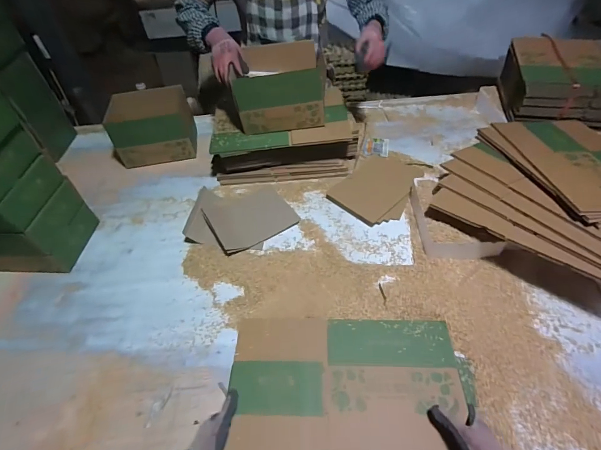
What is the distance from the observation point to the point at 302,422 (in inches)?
23.28

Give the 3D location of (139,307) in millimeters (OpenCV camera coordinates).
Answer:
(-404, 208, 854)

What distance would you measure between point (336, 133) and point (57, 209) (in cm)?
78.0

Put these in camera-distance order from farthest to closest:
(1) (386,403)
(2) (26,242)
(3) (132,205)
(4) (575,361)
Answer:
(3) (132,205)
(2) (26,242)
(4) (575,361)
(1) (386,403)

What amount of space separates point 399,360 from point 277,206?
549mm

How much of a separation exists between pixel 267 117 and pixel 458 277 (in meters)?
0.683

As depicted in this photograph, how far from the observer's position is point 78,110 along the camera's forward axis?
173.9cm

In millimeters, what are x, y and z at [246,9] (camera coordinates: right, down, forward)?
(-168, -671, 1057)

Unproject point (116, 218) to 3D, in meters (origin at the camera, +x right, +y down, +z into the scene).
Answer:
(-0.556, -0.021, 1.029)

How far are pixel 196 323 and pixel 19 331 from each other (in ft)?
1.386

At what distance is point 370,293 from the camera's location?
82.1cm

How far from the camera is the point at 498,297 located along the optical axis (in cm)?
79.9

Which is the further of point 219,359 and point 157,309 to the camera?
point 157,309

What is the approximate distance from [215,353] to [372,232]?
0.512 metres

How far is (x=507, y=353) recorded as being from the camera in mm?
715

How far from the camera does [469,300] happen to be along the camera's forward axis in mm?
802

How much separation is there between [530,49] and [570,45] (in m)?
0.141

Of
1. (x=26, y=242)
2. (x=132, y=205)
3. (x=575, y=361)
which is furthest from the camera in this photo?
(x=132, y=205)

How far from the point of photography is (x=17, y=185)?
2.552 feet

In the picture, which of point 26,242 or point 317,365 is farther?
point 26,242

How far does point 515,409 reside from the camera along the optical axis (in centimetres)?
65.1

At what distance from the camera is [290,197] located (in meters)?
1.047

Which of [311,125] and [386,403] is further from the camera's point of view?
[311,125]
